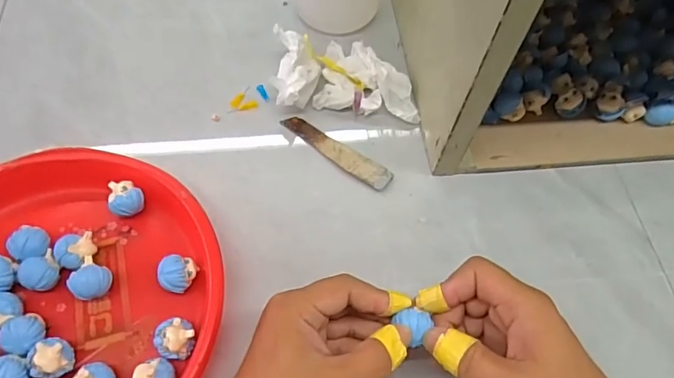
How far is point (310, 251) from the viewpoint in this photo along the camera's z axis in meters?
0.406

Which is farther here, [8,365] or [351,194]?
[351,194]

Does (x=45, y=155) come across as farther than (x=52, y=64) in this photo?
No

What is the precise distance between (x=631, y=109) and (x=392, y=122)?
224 millimetres

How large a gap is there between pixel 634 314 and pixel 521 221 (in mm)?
112

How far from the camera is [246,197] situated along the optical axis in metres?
0.423

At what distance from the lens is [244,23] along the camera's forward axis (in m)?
0.532

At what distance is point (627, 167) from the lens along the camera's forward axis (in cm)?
45.4

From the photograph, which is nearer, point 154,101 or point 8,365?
point 8,365

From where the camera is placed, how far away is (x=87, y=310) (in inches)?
14.44

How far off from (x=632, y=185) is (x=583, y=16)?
195 millimetres

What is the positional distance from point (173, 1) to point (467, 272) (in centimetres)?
43.5

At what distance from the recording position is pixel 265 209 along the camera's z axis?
0.419m

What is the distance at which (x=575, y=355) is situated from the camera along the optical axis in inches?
11.05

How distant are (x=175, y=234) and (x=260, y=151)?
10.8 centimetres

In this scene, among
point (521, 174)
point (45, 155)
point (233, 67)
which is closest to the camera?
point (45, 155)

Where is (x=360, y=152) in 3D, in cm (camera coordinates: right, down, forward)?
(2.2, -3.4, 45.0)

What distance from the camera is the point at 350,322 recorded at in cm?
33.2

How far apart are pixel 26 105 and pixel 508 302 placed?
1.478ft

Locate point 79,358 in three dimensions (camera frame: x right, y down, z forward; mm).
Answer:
(-186, 122, 349)

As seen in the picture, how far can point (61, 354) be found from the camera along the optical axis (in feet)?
1.082

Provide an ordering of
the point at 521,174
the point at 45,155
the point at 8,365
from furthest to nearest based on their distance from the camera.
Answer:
the point at 521,174 → the point at 45,155 → the point at 8,365

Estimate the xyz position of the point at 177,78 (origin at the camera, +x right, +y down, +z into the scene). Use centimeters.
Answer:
(-16.0, -11.1, 48.3)
